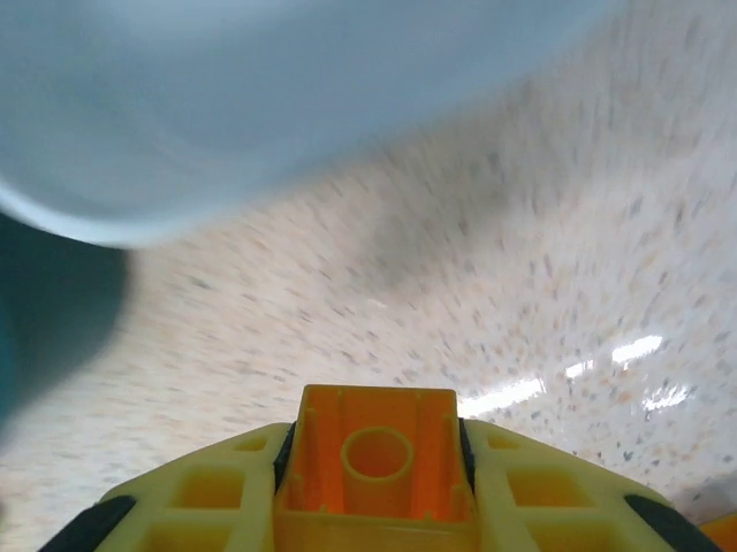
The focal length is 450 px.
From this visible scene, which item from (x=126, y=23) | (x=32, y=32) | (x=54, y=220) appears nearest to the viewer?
(x=54, y=220)

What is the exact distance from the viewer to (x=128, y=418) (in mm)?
192

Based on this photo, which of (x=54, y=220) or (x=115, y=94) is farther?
(x=115, y=94)

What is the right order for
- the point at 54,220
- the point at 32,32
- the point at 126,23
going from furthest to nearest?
the point at 126,23 → the point at 32,32 → the point at 54,220

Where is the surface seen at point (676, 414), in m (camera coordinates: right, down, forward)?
(0.102, 0.045, 0.149)

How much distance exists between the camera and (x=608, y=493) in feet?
0.20

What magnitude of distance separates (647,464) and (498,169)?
0.376 ft

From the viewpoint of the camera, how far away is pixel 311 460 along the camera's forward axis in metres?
0.07

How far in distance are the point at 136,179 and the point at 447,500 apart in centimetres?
10.9

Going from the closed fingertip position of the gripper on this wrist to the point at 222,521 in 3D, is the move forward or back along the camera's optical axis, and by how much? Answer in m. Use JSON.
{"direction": "back", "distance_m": 0.036}

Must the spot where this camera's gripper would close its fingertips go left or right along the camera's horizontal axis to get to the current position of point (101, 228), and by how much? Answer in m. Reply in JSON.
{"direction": "left", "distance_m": 0.059}

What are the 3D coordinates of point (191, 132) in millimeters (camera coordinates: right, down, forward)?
(-61, -50, 152)

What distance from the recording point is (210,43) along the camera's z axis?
143 millimetres

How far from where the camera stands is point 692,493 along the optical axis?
0.15 meters

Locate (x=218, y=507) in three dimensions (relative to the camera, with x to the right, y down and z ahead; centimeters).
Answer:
(-2.2, 3.3, 6.5)

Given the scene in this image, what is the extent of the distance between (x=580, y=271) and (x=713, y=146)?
0.05 m

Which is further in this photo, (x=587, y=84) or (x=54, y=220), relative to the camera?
(x=587, y=84)

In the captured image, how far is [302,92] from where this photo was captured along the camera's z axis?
142 millimetres

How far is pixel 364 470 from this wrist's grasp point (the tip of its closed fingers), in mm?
13

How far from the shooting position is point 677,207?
13.3 cm

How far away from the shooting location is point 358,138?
0.474ft

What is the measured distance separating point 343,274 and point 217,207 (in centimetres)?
7.2

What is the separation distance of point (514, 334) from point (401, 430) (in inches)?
3.21

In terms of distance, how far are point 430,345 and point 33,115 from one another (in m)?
0.13

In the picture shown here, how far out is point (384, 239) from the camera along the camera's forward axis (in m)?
0.15

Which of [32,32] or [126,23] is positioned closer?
[32,32]

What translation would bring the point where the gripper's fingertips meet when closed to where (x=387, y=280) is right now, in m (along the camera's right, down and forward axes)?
(0.005, -0.035, 0.062)
